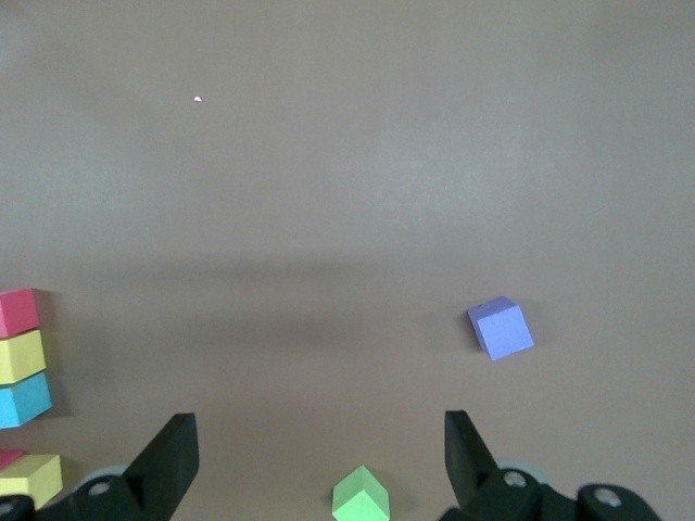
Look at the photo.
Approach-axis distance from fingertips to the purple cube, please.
14.7in.

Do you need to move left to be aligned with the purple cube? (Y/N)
N.

